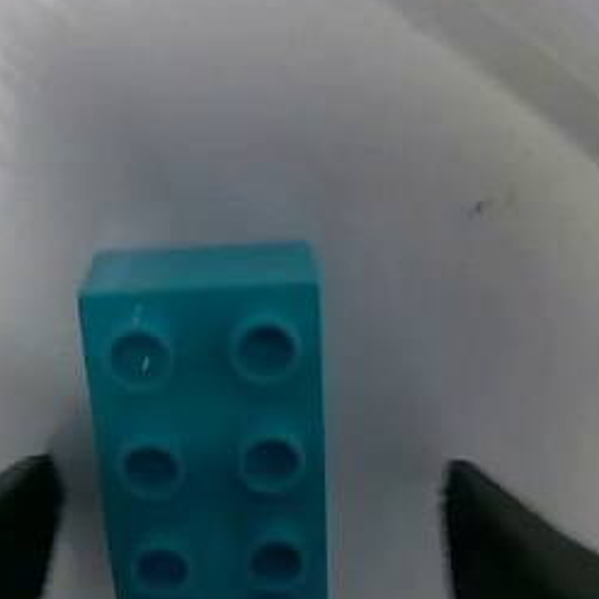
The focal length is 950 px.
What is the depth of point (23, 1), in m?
0.123
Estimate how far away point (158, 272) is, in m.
0.126
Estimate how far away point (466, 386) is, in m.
0.148
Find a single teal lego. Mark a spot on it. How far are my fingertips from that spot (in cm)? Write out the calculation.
Where the fingertips would meet: pixel (245, 475), depth ~ 14.9 cm
Single teal lego: pixel (209, 469), depth ~ 12.9 cm
Ahead = object depth - fingertip depth = 12.9 - 14.9 = -2.0 cm
Right of the fingertips ~ -0.4 cm
Down from the fingertips ~ -0.3 cm
Distance = sqrt(ahead**2 + right**2 + down**2) = sqrt((-2.0)**2 + (-0.4)**2 + (-0.3)**2) = 2.1 cm
